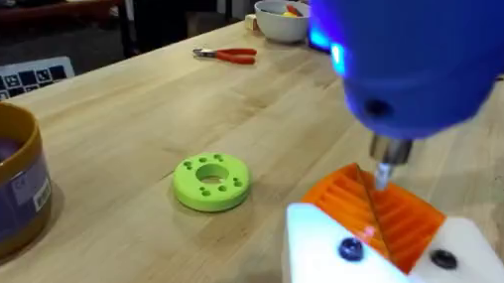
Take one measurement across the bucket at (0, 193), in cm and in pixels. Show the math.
Real span ≈ 14.9 cm
Edge pixels: (3, 102), (3, 257)
Span in pixels = 257 - 102 = 155 px
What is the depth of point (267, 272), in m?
0.339
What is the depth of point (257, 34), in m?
0.920
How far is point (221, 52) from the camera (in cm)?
76.8
